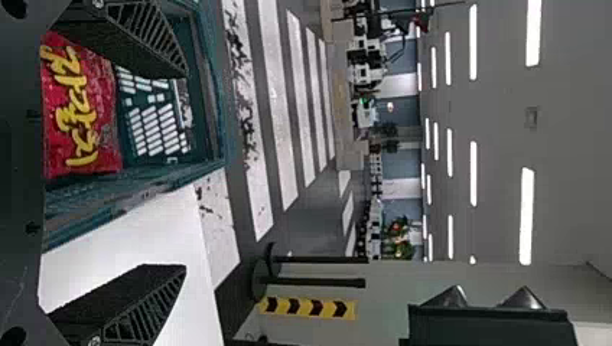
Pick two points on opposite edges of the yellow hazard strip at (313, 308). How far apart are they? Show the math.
True size ≈ 77.7 cm
Edges: (258, 306), (355, 310)
Size in pixels = √((355 − 258)² + (310 − 306)²) = 97 px
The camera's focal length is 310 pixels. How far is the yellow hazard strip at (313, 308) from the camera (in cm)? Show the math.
Distance = focal length × true size ÷ size in pixels = 310 × 77.7 ÷ 97 = 248.3 cm
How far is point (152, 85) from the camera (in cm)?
41.5
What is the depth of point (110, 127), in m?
0.38
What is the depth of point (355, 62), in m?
8.51
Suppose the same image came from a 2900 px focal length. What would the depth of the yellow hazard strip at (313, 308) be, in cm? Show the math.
Distance = focal length × true size ÷ size in pixels = 2900 × 77.7 ÷ 97 = 2323.0 cm
